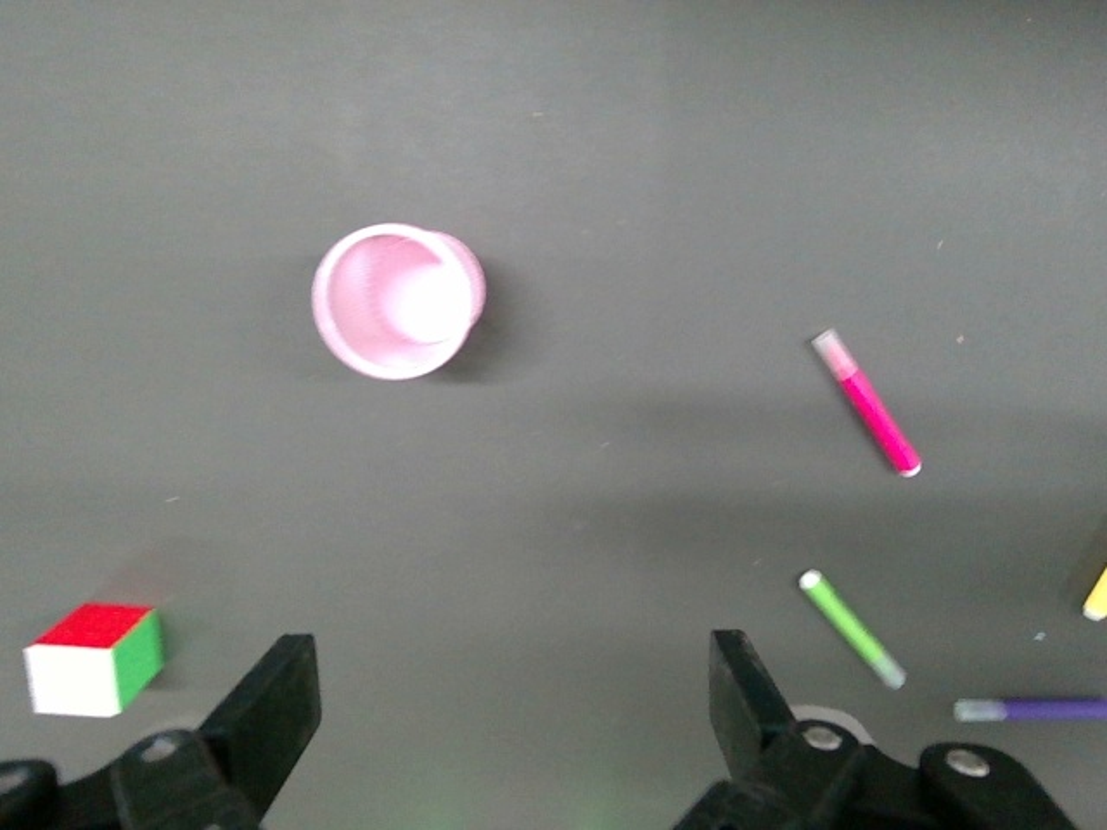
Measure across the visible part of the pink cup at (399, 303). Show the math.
True size ≈ 9.6 cm
Endpoints: (313, 283), (475, 321)
Apparent size = √((475 - 313)² + (321 - 283)²) = 166 px
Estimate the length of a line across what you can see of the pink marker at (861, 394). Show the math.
True size ≈ 13.1 cm
Endpoints: (821, 333), (914, 473)
Apparent size = √((914 - 821)² + (473 - 333)²) = 168 px
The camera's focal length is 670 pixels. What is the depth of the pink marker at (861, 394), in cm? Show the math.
Distance = focal length × true size / apparent size = 670 × 13.1 / 168 = 52.2 cm
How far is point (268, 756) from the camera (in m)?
0.125
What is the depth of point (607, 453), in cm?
51.7
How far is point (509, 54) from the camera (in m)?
0.444
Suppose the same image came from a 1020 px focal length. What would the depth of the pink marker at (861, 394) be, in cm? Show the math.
Distance = focal length × true size / apparent size = 1020 × 13.1 / 168 = 79.5 cm
